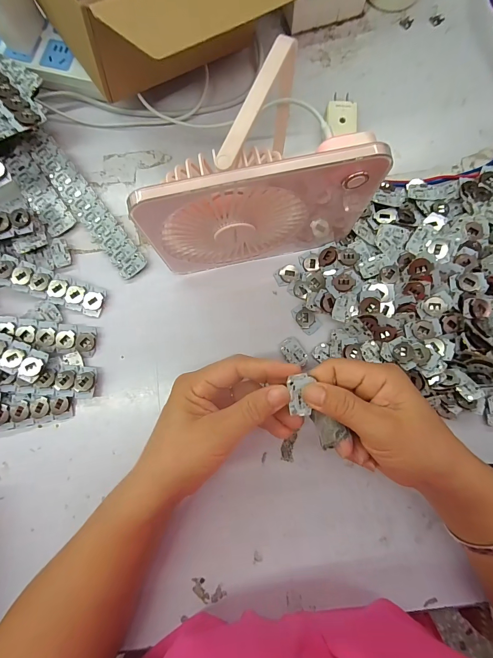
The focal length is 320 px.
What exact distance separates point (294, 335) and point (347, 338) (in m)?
0.051

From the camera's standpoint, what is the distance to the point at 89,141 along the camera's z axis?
1.139 ft

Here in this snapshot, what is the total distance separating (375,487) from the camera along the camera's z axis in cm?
29.1

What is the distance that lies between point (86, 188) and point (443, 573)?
50.6 cm

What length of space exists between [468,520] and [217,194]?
30.0 centimetres

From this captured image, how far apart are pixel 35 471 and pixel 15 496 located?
28mm

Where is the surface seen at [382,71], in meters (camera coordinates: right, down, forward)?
(0.153, -0.288, 0.356)

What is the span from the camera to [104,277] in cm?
32.6

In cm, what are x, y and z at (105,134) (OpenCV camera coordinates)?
(-15.5, -21.4, 34.9)

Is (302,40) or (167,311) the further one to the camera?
(302,40)

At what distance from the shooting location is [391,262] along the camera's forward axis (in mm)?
306

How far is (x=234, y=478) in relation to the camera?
0.298 metres

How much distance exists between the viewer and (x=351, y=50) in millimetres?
359

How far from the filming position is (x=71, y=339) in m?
0.308

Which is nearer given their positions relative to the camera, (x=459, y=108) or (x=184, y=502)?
(x=184, y=502)

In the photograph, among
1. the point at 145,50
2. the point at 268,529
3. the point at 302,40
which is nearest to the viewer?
the point at 145,50

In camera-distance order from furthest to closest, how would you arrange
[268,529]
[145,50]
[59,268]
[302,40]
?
1. [302,40]
2. [59,268]
3. [268,529]
4. [145,50]

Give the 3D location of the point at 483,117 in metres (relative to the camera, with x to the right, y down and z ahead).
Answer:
(0.258, -0.230, 0.344)

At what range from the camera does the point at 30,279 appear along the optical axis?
12.28 inches

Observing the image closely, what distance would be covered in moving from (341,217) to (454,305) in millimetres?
134

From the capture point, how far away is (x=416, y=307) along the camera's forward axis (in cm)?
29.5

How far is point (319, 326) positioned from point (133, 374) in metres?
0.190
